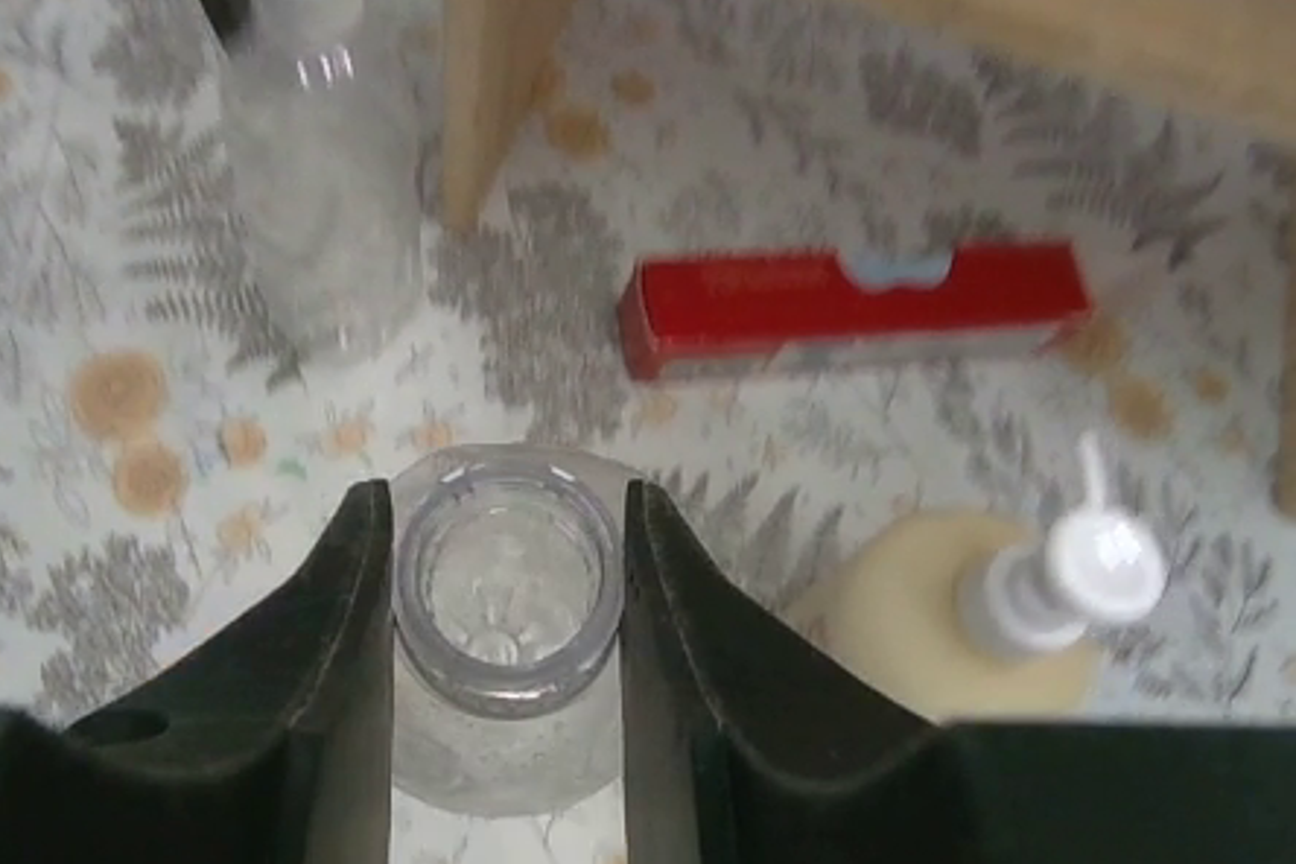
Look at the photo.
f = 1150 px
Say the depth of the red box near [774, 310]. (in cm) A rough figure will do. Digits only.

46

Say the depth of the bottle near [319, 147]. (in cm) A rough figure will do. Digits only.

35

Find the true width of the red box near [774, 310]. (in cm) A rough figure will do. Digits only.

4

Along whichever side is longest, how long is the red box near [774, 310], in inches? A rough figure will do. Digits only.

8

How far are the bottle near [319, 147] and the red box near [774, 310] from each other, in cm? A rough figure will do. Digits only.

20

